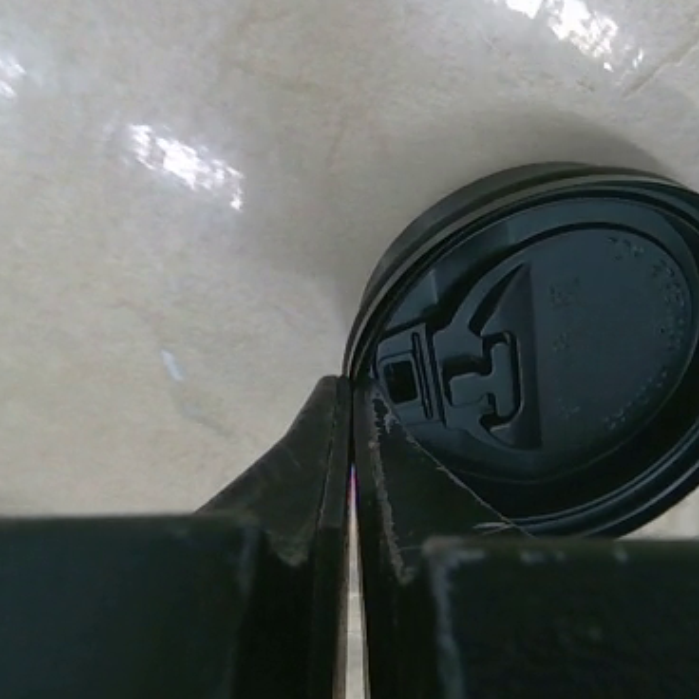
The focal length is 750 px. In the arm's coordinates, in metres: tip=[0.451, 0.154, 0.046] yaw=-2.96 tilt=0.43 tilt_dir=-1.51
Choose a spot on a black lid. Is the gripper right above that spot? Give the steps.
Black lid: pixel (574, 350)
Going straight down, the gripper lands at: (350, 351)
Gap right in the image ≈ 0.053 m
Gap up in the image ≈ -0.005 m
Image right, in the arm's axes = (cos(yaw), sin(yaw)) = (cos(-2.96), sin(-2.96)) = (-0.984, -0.181)
Image up, in the arm's axes = (-sin(yaw), cos(yaw)) = (0.181, -0.984)
Move = gap right * image right + gap up * image up = 0.053 * (-0.984, -0.181) + (-0.005) * (0.181, -0.984) = (-0.053, -0.005) m
Goal = tip + move = (0.451, 0.154) + (-0.053, -0.005) = (0.398, 0.149) m
Distance to move = sqrt((-0.053)^2 + (-0.005)^2) = 0.053 m
Lined up (within 0.02 m)? 0.053 >= 0.02, so no
